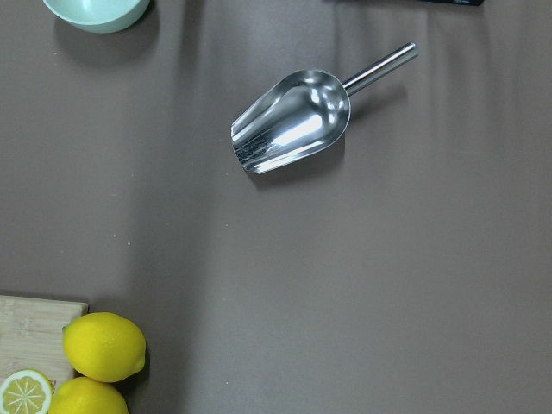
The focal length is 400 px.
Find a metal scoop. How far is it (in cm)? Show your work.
Pixel: (302, 116)
Edges: (238, 158), (410, 43)
Apparent size = sqrt((410 - 238)**2 + (158 - 43)**2) = 207 px
Actual size ~ 23.6 cm
Distance = focal length * actual size / apparent size = 400 * 23.6 / 207 = 45.6 cm
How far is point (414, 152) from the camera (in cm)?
49.3
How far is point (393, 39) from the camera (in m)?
0.512
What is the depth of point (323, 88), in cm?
46.3
